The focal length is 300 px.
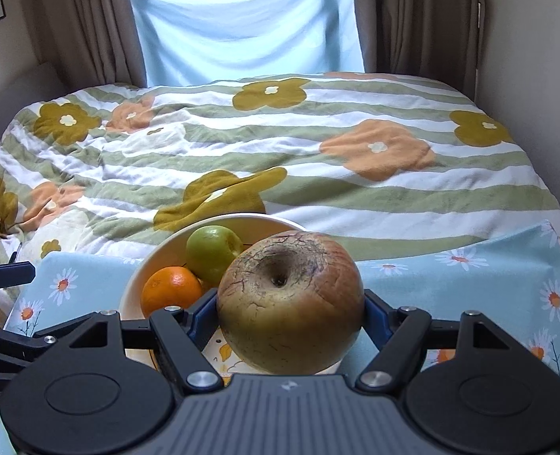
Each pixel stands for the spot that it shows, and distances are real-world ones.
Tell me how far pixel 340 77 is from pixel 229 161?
60.0cm

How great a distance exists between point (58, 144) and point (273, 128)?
84.4cm

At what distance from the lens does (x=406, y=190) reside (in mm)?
594

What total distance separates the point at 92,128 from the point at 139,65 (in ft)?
1.80

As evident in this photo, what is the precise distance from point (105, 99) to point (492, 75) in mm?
1747

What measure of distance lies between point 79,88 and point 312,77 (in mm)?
1273

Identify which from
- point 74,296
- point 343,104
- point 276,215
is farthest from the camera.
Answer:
point 343,104

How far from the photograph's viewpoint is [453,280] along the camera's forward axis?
0.821 feet

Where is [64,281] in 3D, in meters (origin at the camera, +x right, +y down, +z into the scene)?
(-0.280, 0.071, 0.304)

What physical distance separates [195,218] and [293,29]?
3.702ft

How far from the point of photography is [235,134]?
2.734 feet

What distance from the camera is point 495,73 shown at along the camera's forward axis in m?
0.84

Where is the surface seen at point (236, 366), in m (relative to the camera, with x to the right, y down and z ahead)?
(-0.036, 0.112, 0.219)

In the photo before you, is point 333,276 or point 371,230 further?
point 371,230

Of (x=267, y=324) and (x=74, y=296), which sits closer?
(x=267, y=324)

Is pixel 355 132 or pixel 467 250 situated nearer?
pixel 467 250

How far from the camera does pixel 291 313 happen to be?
102 mm

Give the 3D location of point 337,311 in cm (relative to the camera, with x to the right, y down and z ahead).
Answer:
(2.1, 3.1, 10.4)

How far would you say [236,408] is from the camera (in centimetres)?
4.9

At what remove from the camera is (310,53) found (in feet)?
4.17

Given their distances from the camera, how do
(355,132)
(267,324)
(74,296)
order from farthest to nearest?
(355,132) > (74,296) > (267,324)

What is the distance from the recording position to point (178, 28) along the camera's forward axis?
1.19 metres

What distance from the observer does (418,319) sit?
8.5 cm
